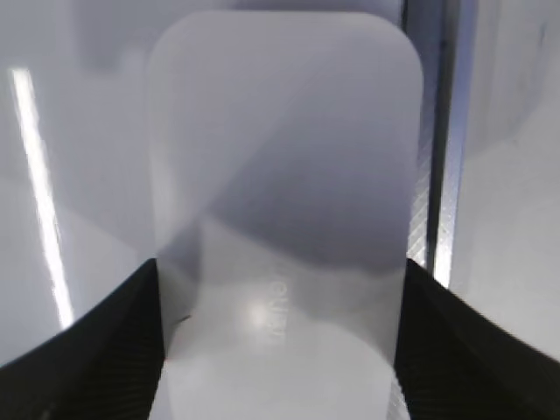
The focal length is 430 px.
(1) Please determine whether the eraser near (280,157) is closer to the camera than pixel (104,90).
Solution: Yes
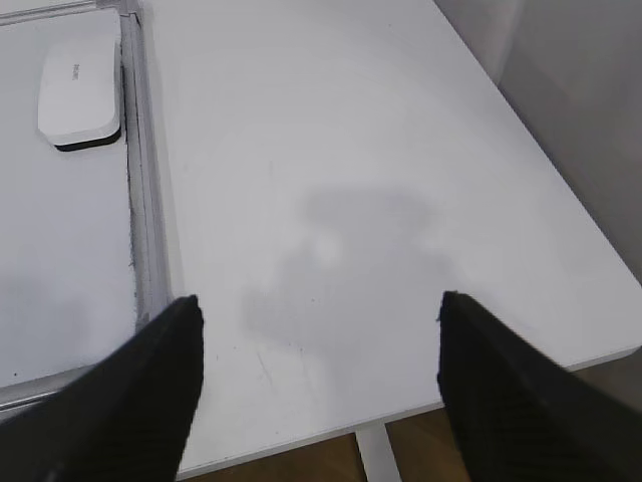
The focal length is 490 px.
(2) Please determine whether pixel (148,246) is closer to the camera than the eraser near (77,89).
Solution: Yes
